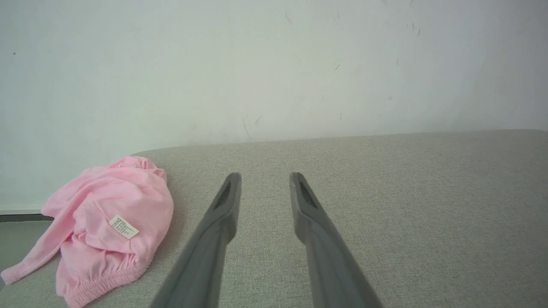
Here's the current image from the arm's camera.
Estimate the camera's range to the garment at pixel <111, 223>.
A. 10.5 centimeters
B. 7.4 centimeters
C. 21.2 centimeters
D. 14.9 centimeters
C
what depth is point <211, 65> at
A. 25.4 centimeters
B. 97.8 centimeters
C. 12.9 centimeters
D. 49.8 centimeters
D
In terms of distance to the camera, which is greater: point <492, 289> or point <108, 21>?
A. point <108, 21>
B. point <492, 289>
A
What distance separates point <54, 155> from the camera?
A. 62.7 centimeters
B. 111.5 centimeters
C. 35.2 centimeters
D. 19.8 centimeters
A
